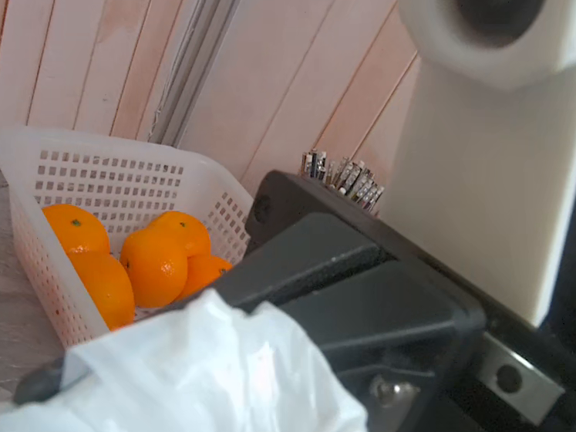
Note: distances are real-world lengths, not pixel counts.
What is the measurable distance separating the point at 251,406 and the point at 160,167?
20.37 inches

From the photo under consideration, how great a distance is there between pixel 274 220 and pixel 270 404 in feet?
0.227

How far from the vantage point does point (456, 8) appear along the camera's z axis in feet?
0.331

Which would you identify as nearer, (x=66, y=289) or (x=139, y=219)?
(x=66, y=289)

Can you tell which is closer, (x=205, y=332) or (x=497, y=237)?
(x=205, y=332)

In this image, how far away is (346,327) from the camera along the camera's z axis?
9.6 cm

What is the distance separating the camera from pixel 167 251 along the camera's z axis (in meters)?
0.493

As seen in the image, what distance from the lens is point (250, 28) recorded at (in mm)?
732

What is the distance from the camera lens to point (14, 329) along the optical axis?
16.94 inches

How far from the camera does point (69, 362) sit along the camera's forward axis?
0.246 ft

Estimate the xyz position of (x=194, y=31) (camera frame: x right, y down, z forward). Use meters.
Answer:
(-0.125, -0.227, 0.737)

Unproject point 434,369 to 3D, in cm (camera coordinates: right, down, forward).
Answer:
(3.0, 3.0, 10.4)

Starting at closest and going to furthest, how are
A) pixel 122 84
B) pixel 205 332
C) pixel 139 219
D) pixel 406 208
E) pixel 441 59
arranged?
pixel 205 332
pixel 441 59
pixel 406 208
pixel 139 219
pixel 122 84

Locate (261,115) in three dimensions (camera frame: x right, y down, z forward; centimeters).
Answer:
(-3.6, -12.6, 74.6)

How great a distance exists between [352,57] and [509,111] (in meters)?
0.603

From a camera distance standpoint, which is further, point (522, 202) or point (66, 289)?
point (66, 289)

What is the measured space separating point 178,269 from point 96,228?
8.1 centimetres

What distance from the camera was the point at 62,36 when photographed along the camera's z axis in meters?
0.587

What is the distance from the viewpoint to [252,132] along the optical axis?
0.755 meters

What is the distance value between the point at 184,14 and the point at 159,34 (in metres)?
0.047

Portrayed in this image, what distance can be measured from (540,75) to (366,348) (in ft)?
0.179

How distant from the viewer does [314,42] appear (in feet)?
2.289

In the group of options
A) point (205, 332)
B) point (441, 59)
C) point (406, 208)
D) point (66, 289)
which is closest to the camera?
point (205, 332)
